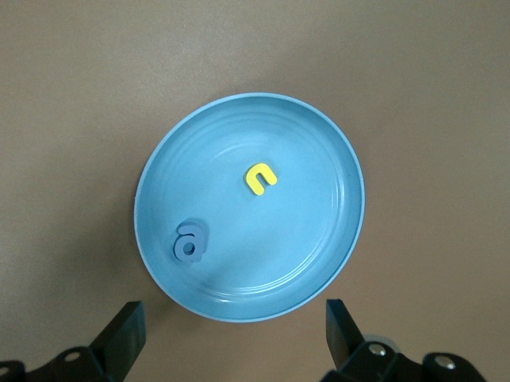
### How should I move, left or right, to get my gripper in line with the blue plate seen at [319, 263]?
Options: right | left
right

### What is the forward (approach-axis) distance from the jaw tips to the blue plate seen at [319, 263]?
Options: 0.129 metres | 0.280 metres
0.129 metres

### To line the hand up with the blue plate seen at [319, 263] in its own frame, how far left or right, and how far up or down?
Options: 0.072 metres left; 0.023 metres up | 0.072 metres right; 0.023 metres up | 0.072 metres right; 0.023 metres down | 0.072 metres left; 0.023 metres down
0.072 metres right; 0.023 metres down

